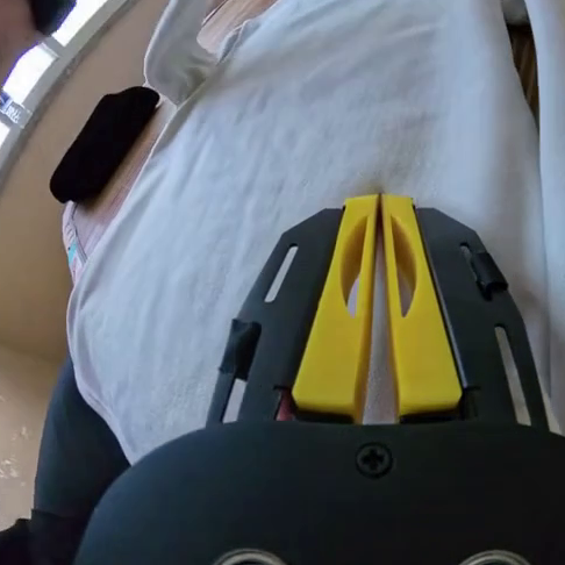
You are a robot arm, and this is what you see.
I want to know how far point (126, 130) is from the white long sleeve at (373, 105). It may not be in the frame, in which case answer "N/A". 59.5 cm.
I need to know which is nearer the camera, point (137, 278) or point (456, 322). Point (456, 322).
Check: point (135, 280) nearer than 40 cm to camera? (Y/N) Y.
